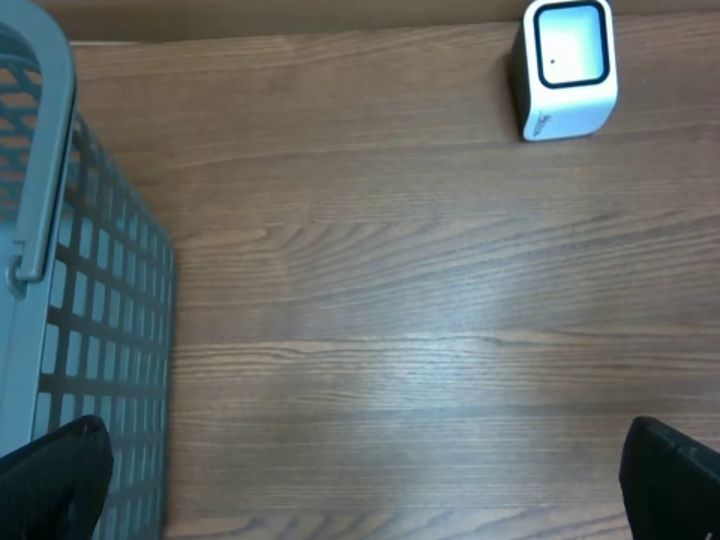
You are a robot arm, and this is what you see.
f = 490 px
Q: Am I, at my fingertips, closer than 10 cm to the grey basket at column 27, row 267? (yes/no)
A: no
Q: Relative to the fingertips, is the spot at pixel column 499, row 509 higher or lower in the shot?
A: lower
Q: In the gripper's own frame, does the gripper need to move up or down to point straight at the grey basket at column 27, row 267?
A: down
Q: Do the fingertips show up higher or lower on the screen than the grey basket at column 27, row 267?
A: lower
